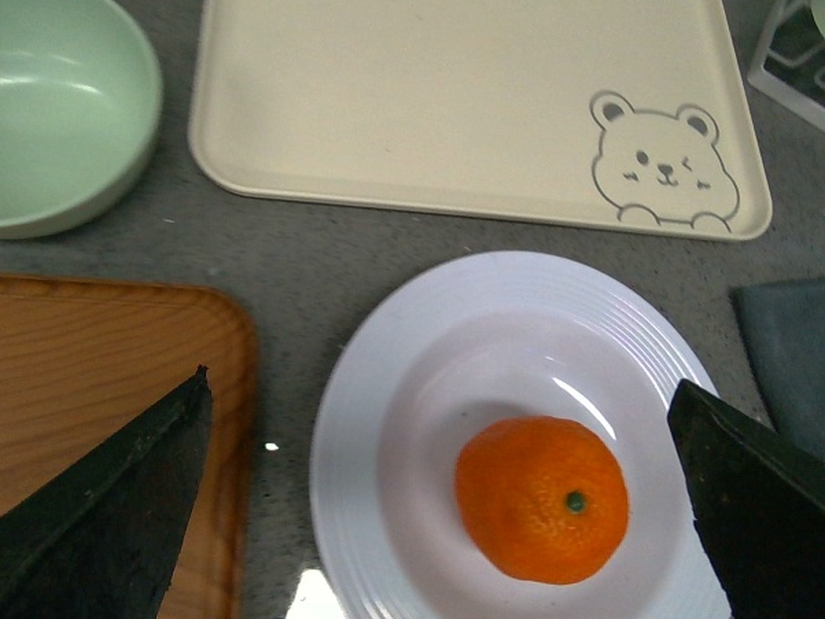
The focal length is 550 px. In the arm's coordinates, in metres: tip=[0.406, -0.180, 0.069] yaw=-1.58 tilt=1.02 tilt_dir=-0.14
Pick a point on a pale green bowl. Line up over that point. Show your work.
Pale green bowl: at (30, 99)
Going straight down, the gripper lands at: (327, 501)
Error right in the image: about -0.171 m
Error up in the image: about 0.193 m
Image right, in the arm's axes = (cos(yaw), sin(yaw)) = (cos(-1.58), sin(-1.58)) = (-0.009, -1.000)
Image up, in the arm's axes = (-sin(yaw), cos(yaw)) = (1.000, -0.009)
Move = error right * image right + error up * image up = -0.171 * (-0.009, -1.000) + 0.193 * (1.000, -0.009) = (0.195, 0.169) m
New position = tip + move = (0.406, -0.180) + (0.195, 0.169) = (0.601, -0.011) m
Distance to move = sqrt(0.195^2 + 0.169^2) = 0.258 m
Lined up already (within 0.02 m)? 0.258 >= 0.02, so no
